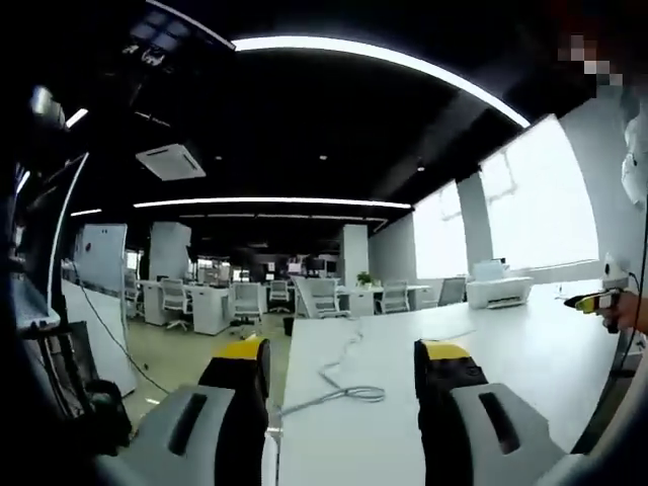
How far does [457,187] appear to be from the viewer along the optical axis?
10.802 feet

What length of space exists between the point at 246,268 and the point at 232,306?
3.430 feet

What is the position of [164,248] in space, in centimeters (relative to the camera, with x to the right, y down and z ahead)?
(-447.6, 14.2, 412.6)

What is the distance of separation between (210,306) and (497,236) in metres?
4.450

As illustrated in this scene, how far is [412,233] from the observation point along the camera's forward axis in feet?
15.952

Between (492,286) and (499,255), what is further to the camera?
(499,255)

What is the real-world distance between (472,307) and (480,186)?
2.563 meters

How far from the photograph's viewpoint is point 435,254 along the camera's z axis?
400.2 centimetres

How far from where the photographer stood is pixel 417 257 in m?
4.639

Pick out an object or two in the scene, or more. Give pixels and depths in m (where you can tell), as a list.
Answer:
- white table (506, 354)
- white cord (341, 389)
- white printer (498, 290): 0.954 m

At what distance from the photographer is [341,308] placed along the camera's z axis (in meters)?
3.414

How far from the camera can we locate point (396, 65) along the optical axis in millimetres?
1367

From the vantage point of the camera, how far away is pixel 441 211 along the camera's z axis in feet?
12.556

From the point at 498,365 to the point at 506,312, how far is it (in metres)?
0.645

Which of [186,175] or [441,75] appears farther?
[186,175]

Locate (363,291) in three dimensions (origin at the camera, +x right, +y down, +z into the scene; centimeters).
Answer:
(40.3, 75.6, 328.5)

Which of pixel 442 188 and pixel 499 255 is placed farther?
pixel 442 188

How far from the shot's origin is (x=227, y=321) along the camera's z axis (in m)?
3.295
